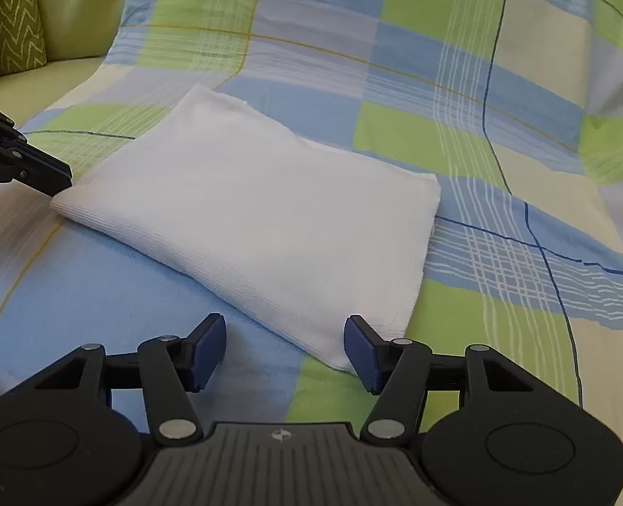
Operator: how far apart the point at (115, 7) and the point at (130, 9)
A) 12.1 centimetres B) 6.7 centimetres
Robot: A) 12.1 centimetres
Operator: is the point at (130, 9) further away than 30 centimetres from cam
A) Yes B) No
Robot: A) Yes
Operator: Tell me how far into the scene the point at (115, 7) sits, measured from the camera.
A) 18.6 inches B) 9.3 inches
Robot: A) 18.6 inches
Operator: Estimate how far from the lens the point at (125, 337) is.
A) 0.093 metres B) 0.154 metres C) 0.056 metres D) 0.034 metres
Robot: B) 0.154 metres
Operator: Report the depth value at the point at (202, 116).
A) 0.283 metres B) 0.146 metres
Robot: A) 0.283 metres
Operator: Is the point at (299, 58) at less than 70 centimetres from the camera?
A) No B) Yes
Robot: B) Yes
